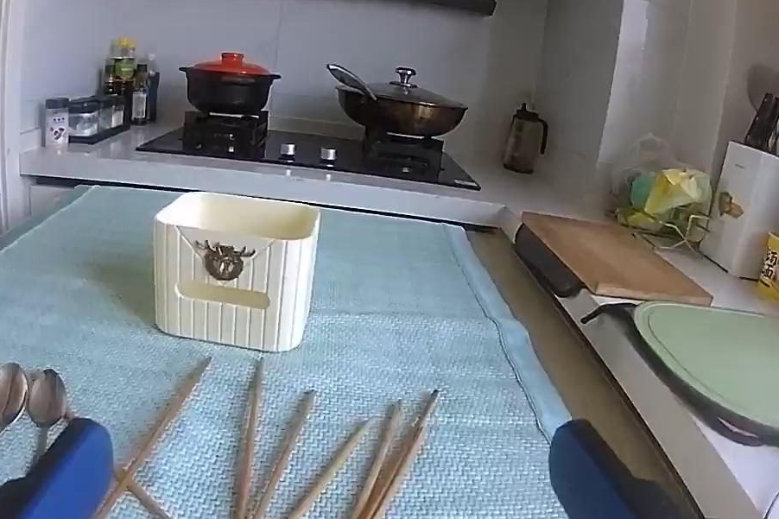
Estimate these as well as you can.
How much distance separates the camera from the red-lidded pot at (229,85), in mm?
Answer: 1193
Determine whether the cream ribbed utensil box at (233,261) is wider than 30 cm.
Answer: nope
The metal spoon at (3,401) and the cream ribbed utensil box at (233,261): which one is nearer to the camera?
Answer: metal spoon
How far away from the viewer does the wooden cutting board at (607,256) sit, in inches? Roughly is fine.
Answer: 28
